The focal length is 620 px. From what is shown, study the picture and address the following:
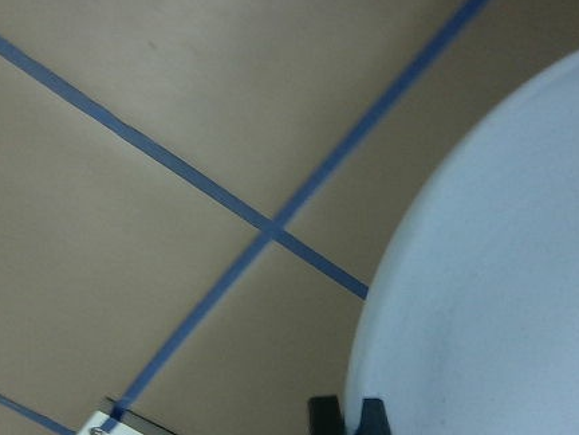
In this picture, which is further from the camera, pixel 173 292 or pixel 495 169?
pixel 173 292

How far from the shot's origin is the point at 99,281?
0.42 m

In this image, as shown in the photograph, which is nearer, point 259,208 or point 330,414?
point 330,414

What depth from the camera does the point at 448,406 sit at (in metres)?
0.19

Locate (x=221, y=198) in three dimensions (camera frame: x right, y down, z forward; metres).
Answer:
(-0.043, -0.012, 0.392)

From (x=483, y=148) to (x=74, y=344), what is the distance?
36.1 centimetres

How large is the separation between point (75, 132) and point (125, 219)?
63 mm

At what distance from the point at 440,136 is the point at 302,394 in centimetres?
21.7

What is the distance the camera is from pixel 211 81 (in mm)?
359

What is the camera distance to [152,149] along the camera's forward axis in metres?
0.38

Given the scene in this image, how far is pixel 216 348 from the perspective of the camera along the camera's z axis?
0.45 meters

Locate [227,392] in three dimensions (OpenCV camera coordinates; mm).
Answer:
(-46, 130, 463)

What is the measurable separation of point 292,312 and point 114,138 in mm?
165

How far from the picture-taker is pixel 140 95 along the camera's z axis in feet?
1.19

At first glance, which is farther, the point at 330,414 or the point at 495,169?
the point at 495,169

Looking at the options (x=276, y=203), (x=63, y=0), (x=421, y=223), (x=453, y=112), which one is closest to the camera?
(x=421, y=223)

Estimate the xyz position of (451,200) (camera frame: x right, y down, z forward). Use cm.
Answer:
(4.5, -0.5, 17.1)

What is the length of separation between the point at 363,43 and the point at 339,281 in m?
0.16

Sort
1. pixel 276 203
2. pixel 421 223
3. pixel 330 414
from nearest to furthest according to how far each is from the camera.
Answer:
pixel 330 414 < pixel 421 223 < pixel 276 203

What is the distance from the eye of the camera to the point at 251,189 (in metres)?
0.39

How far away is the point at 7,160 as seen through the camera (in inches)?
15.05

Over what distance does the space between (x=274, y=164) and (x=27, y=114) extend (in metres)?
0.15

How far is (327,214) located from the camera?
0.40m
